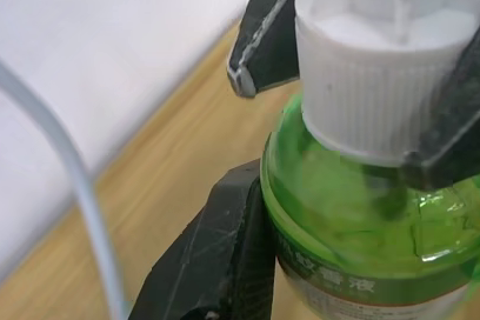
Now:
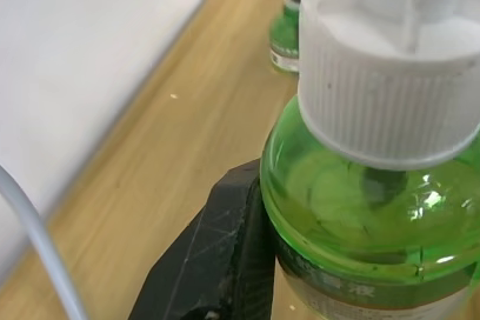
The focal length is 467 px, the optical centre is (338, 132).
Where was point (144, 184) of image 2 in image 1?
[193, 156]
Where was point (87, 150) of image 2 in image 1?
[143, 113]
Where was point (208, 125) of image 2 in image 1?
[265, 105]
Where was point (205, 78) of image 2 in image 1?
hidden
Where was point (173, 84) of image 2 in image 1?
hidden
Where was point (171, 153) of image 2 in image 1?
[224, 129]
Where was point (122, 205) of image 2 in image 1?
[170, 175]
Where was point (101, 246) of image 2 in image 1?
[143, 214]
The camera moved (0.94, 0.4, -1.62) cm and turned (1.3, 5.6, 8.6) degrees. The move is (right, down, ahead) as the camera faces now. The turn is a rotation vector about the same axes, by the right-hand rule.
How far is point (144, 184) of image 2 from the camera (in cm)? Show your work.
Match in image 1: (193, 156)
Lens distortion: small
With the camera's turn undone = (193, 156) rotated by (-1.3, -5.6, -8.6) degrees = (147, 193)
Disparity in y = 193 - 184 = 9 px, too small to triangulate
Depth ~ 28.6 cm
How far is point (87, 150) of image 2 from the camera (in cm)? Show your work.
Match in image 1: (143, 113)
Lens distortion: small
With the camera's turn undone = (143, 113) rotated by (-1.3, -5.6, -8.6) degrees = (87, 157)
Disparity in y = 157 - 150 = 7 px, too small to triangulate
Depth ~ 28.2 cm
